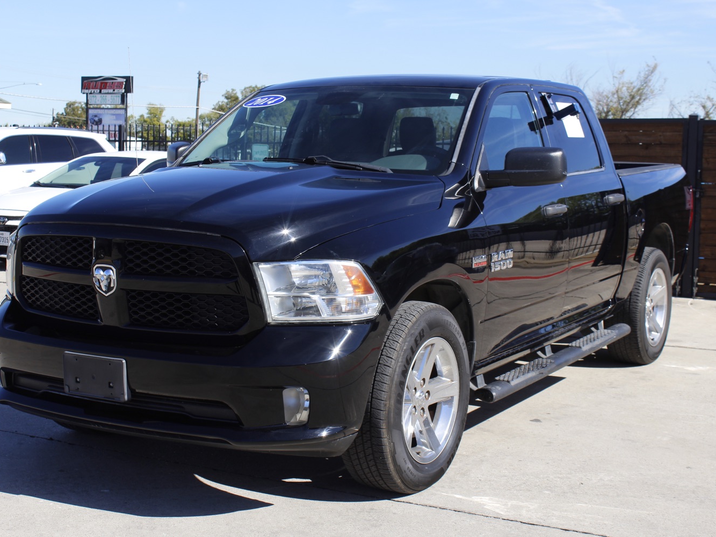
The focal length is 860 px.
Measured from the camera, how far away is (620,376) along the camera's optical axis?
250 inches

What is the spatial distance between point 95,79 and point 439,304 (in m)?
22.7

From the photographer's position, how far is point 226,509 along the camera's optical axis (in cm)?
359

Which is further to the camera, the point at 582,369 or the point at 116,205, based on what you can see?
the point at 582,369

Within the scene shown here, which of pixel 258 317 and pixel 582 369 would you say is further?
pixel 582 369

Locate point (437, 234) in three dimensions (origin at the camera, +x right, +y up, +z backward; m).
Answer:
(0.35, 0.15, -3.83)

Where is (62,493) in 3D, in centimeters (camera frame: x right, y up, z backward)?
(-128, -97, -371)

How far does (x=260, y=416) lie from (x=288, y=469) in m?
0.99

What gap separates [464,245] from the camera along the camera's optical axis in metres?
4.01

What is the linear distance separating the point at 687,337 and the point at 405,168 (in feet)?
15.4

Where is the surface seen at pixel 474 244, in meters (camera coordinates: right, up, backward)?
(0.55, 0.11, -4.08)

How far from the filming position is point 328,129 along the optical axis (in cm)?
467

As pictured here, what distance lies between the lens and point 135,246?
339cm

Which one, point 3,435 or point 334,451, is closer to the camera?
point 334,451

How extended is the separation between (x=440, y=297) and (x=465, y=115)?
3.41 ft

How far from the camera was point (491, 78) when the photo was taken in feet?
15.9

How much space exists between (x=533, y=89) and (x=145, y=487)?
3204mm

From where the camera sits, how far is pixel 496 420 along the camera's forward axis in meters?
5.05

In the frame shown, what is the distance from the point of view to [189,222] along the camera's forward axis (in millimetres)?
3326

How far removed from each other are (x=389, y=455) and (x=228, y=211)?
3.86 feet

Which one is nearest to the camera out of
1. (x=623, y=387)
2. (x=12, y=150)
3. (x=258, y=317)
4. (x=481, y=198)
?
(x=258, y=317)

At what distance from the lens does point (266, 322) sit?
3.23 m

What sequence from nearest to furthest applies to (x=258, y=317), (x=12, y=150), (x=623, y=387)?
(x=258, y=317) → (x=623, y=387) → (x=12, y=150)
